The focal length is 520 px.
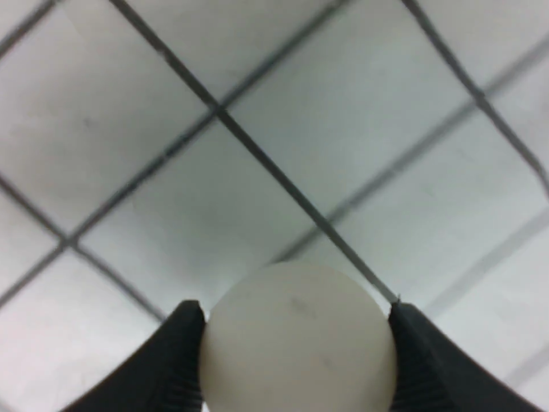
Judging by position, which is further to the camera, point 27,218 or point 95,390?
point 27,218

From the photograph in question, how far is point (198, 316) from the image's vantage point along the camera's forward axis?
107mm

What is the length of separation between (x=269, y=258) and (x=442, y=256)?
0.143ft

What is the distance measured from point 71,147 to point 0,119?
0.049 ft

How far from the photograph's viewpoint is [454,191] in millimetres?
124

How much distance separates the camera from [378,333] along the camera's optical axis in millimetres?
96

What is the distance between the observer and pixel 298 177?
12.0 centimetres

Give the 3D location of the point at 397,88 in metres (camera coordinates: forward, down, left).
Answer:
(0.117, -0.027, -0.028)

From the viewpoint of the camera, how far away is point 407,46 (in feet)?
0.377

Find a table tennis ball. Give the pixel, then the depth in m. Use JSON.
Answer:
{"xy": [297, 349], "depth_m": 0.091}

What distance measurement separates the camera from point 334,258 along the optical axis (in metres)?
0.126

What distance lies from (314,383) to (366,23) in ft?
0.249

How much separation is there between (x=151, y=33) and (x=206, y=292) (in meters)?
0.060

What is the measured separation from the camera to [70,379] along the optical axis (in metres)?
0.127

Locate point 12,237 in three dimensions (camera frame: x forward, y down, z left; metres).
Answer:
(0.117, 0.007, 0.059)

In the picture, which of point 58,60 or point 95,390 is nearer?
point 95,390

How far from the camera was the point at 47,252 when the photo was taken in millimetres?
119
